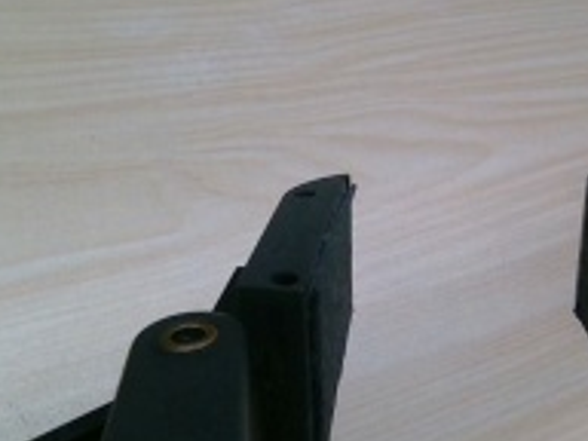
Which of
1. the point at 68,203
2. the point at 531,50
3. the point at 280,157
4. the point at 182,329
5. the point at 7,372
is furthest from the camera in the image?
the point at 531,50

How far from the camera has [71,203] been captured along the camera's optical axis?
0.22 m

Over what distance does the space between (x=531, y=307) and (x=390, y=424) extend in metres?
0.07

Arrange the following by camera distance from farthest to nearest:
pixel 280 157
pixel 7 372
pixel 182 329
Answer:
pixel 280 157 > pixel 7 372 > pixel 182 329

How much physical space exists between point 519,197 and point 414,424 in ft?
0.34

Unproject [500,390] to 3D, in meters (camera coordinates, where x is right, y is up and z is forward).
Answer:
(0.065, -0.054, 0.202)

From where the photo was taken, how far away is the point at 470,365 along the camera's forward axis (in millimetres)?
206

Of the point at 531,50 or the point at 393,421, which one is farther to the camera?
the point at 531,50

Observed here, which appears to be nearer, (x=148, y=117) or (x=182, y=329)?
(x=182, y=329)

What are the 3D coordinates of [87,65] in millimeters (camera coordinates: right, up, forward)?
(-73, 56, 260)

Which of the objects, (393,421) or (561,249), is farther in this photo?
(561,249)

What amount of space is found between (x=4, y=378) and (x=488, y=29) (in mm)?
247

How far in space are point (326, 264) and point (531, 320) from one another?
15.1cm

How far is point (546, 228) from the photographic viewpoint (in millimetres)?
244

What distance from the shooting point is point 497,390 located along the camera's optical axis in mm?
202

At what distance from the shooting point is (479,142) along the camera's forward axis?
26.6 centimetres

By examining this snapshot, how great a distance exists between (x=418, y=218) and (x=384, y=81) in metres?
0.07

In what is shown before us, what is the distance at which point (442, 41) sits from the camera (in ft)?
0.99

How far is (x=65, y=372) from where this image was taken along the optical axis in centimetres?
19.3

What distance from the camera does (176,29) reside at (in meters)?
0.28

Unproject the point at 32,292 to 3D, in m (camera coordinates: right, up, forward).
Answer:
(-0.072, -0.021, 0.205)

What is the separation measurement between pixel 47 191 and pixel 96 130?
0.096 feet

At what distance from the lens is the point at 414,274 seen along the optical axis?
22.4cm
